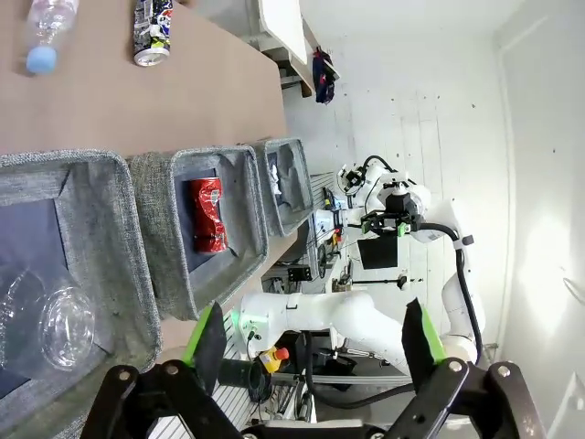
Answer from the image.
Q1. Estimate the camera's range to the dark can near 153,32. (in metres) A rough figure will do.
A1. 0.37

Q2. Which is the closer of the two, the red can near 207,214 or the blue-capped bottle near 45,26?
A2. blue-capped bottle

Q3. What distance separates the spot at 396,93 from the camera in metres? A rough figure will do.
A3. 3.19

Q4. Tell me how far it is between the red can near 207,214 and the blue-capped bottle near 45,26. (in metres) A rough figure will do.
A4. 0.36

